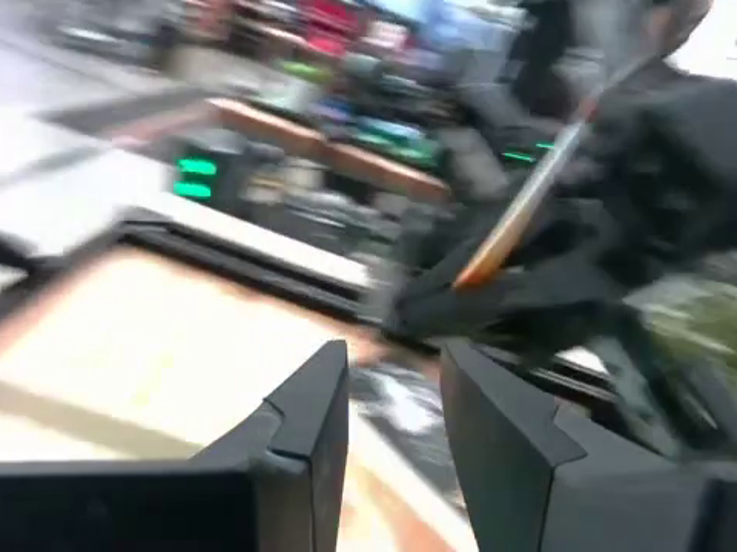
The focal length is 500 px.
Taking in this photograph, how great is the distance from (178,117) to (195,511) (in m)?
4.256

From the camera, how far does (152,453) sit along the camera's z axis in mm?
337

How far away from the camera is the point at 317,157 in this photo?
5.071 feet

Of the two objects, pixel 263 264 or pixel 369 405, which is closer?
pixel 369 405

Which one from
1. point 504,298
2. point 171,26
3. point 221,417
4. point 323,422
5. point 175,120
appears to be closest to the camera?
point 323,422

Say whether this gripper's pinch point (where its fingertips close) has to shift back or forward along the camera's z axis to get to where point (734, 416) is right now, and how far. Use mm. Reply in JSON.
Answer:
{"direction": "forward", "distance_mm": 108}

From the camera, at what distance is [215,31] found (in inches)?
193.49

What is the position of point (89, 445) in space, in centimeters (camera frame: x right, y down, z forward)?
(-19.0, 11.5, 33.2)

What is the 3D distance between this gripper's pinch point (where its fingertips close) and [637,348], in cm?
14.9

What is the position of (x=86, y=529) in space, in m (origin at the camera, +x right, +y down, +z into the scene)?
(-0.021, 0.019, 0.035)

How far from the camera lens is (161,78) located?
463.9 centimetres

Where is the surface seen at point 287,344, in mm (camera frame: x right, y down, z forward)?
(-85, 72, 524)

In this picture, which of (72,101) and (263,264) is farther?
(72,101)

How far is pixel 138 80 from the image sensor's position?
14.234 feet

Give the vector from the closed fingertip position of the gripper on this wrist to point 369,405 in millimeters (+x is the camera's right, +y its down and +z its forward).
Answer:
(-8, 96, 335)

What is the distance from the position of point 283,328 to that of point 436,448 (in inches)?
8.31

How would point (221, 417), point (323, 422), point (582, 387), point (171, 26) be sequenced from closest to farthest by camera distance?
point (323, 422) < point (221, 417) < point (582, 387) < point (171, 26)

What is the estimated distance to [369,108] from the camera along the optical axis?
5.504 ft

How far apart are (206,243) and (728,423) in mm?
546

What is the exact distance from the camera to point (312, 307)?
23.69 inches

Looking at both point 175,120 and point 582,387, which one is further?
point 175,120

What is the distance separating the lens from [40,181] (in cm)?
234.9

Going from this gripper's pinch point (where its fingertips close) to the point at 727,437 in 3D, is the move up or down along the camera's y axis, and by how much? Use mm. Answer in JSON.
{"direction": "down", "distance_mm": 52}

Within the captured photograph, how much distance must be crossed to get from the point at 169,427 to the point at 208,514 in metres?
0.346

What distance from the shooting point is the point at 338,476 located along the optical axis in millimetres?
87

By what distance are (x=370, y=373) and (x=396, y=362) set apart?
0.049 metres

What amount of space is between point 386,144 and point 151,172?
185.4 cm
